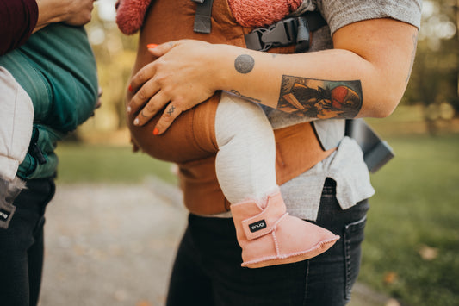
Give an estimate of the distance between the pink bootie seen at (276, 234) and the white knit legging seen at (244, 150). Roughly is fine.
Answer: 5 inches
Grasp planning: width of the white knit legging seen at (244, 150)? Roughly is fine.
Answer: 3 inches
What's the physical length of the black buckle seen at (279, 34)? Roughly is fine.
Answer: 4 inches
